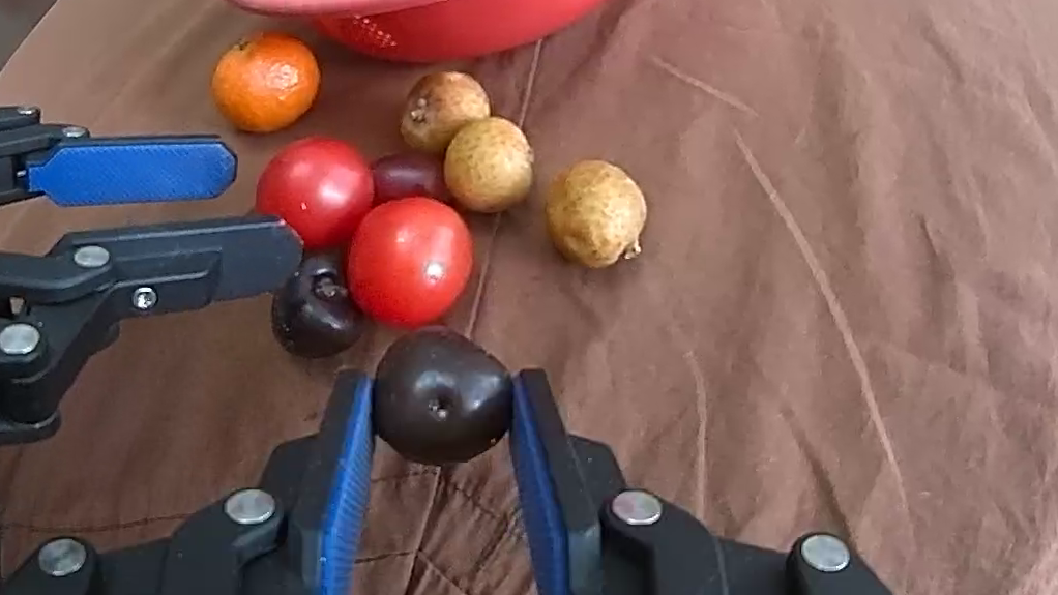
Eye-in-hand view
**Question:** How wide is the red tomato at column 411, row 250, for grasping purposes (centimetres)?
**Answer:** Maybe 3.0cm.

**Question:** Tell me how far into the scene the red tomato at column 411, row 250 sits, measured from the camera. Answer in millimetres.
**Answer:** I'd say 153mm.

